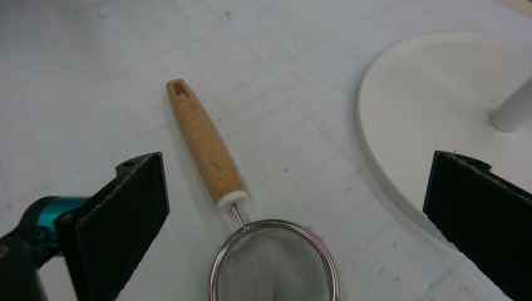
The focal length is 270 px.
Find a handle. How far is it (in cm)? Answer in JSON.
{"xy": [213, 161], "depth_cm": 17.7}
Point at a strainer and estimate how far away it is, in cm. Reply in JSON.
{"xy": [272, 266], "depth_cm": 16.0}
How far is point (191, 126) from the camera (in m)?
0.194
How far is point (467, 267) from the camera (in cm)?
15.7
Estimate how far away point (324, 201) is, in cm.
18.1
